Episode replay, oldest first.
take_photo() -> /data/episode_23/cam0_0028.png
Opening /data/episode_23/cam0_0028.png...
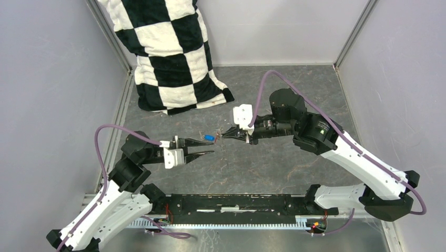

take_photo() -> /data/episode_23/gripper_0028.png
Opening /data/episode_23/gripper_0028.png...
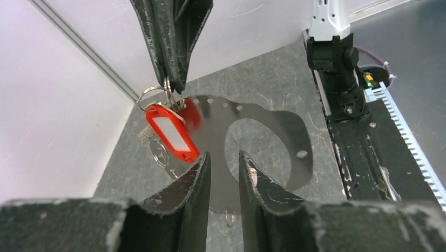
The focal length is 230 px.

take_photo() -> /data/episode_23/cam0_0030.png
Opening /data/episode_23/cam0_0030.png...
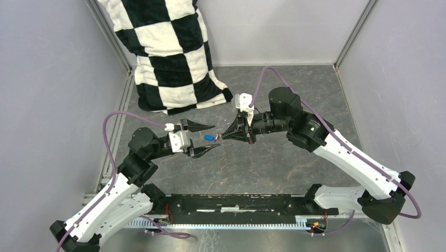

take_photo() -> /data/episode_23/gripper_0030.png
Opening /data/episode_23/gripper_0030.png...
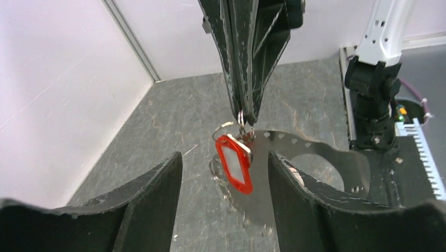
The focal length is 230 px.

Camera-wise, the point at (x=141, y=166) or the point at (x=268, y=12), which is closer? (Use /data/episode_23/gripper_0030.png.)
point at (x=268, y=12)

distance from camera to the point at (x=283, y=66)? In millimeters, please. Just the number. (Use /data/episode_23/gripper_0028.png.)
690

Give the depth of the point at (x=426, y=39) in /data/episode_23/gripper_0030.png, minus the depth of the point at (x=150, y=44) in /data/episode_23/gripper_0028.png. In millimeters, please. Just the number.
500

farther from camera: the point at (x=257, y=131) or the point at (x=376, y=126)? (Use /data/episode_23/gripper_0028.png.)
point at (x=257, y=131)

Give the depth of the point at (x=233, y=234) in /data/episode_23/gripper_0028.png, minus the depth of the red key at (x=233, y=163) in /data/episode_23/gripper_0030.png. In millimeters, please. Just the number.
301

